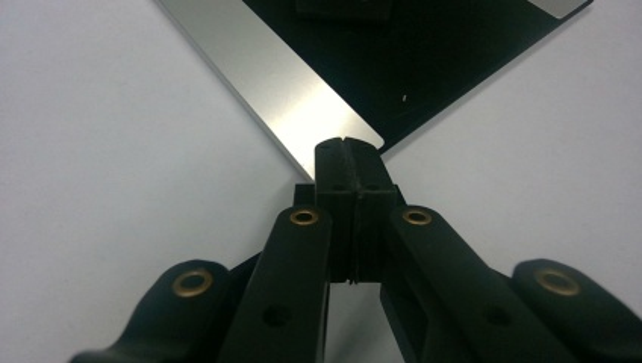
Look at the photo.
the silver strip located at (286, 83) camera range (mm): 131
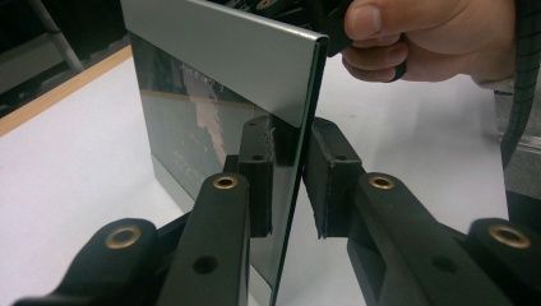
the panel located at (230, 51) camera range (mm): 104
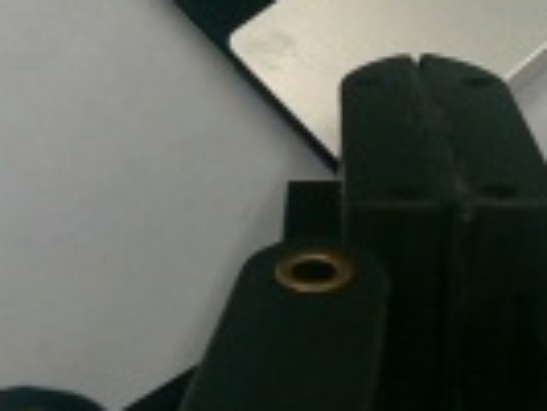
the spot at (228, 59) camera range (mm): 122
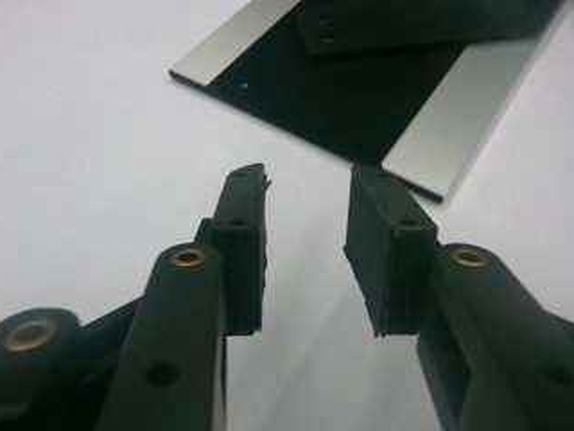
the spot at (347, 378) camera range (mm): 129
